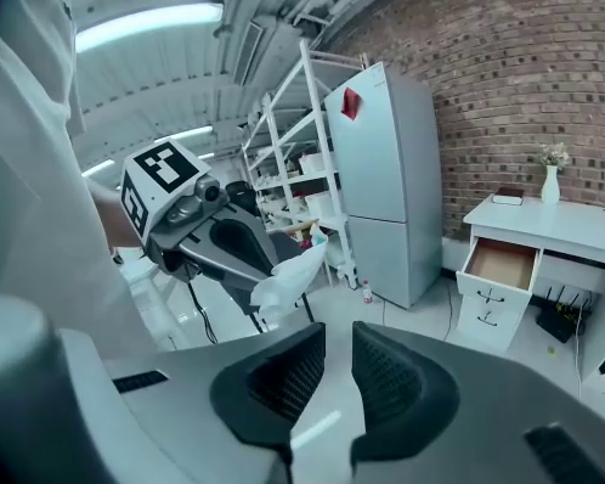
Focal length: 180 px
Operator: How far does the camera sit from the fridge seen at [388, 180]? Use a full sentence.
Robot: From the viewpoint of this photo, the fridge seen at [388, 180] is 0.93 meters away.
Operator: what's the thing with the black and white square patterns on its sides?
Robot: it's a white marker block with printed square codes, mounted on a hand-held gripper.
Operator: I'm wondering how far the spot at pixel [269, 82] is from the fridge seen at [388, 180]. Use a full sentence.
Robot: Taking depth into account, the fridge seen at [388, 180] and the spot at pixel [269, 82] are 2.83 meters apart.
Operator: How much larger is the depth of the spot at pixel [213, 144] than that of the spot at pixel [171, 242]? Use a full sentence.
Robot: The additional distance from the camera to the spot at pixel [213, 144], beyond the spot at pixel [171, 242], is 4.89 meters.
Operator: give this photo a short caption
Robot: grippers at work in a brick-walled room
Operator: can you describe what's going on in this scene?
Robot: a wide-angle view past dark gripper jaws shows a room with a brick wall, a tall fridge, white shelving and a white desk with an open drawer. on the left, someone in white is next to another gripper device, with a crumpled whitish item at its tip.
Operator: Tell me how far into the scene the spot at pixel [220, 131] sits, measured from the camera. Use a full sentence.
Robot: In camera coordinates, the spot at pixel [220, 131] has a depth of 4.38 meters.
